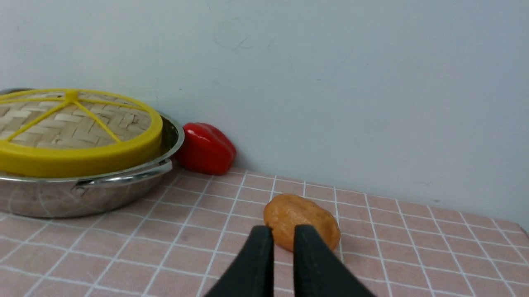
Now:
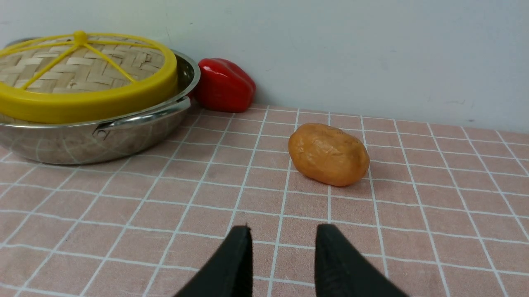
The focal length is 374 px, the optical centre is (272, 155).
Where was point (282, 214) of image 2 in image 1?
hidden
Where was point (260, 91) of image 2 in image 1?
[240, 156]
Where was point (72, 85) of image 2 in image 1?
[57, 140]
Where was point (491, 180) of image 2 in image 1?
[453, 260]
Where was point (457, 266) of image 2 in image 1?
out of view
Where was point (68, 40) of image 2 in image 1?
[59, 96]
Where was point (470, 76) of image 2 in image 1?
[435, 159]
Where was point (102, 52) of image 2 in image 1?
[91, 110]
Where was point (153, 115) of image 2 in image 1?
[134, 177]
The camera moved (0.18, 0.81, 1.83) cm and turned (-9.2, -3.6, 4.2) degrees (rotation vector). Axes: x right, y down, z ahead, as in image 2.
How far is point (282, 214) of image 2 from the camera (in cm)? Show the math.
In image 1: hidden, so can't triangulate
Estimated depth ≈ 37.6 cm
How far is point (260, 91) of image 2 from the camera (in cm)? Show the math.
In image 1: (240, 156)
Lens distortion: small
Without the rotation = (240, 156) rotated by (9.2, 3.6, -4.2) degrees = (261, 97)
Shift in y = 97 − 91 = 6 px, too small to triangulate
Estimated depth ≈ 59.5 cm
